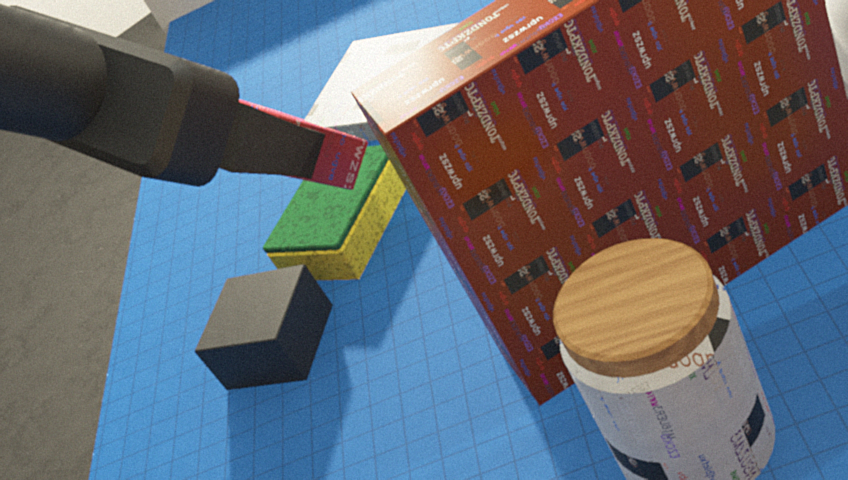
Q: How far does the box seen at (265,328) sit from the jar seen at (664,364)?
A: 0.315 m
Q: What's the z-distance of the box seen at (265,328) from the camera?
A: 0.703 m
Q: The jar seen at (664,364) or the sponge seen at (337,222), which one's closer?
A: the jar
Q: What is the depth value of pixel (701,281)?
A: 0.473 m
Q: From the camera, how far is pixel (661,101)?
A: 0.542 m
Q: what depth is pixel (220,182) at
A: 0.954 m
Q: Pixel (638,418) is how far from the camera?
A: 0.483 m
Q: Depth reading at pixel (57,362)?
A: 2.361 m
